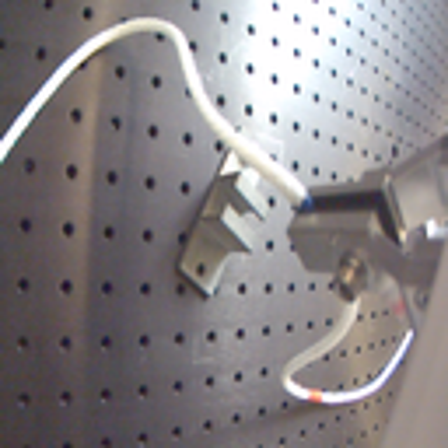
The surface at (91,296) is 0.000 metres above the table.
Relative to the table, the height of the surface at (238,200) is 0.020 metres.
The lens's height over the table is 0.211 metres.
